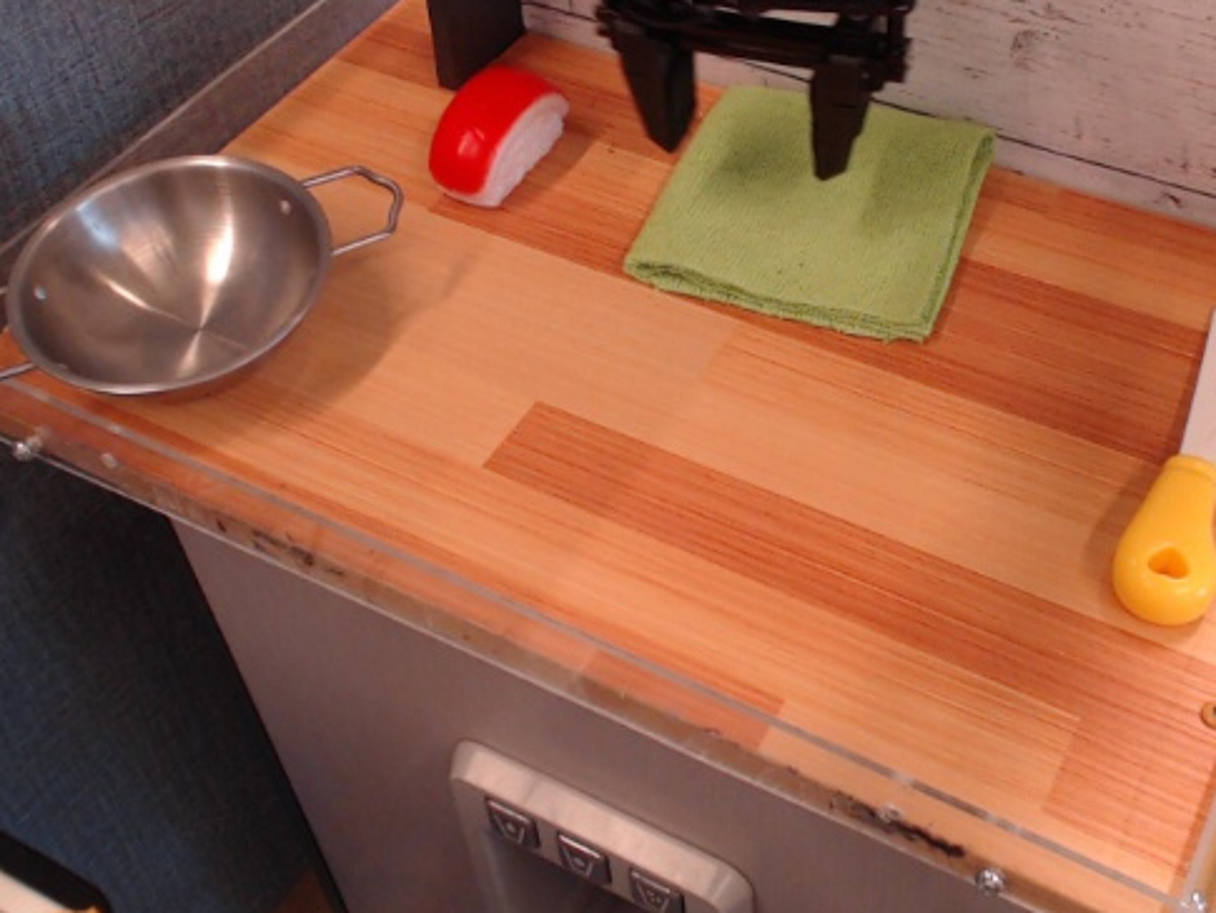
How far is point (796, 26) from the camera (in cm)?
46.8
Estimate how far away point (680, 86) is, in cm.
50.4
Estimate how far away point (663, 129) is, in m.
0.50
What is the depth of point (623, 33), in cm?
47.1
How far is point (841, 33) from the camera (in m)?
0.46
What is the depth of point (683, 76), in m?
0.50
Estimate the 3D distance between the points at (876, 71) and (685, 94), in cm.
7.6
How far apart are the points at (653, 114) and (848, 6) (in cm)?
8.1
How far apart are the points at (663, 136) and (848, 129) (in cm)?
6.6
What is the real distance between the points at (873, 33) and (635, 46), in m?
0.07
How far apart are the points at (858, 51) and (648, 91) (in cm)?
7.3
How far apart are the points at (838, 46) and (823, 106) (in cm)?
2.1
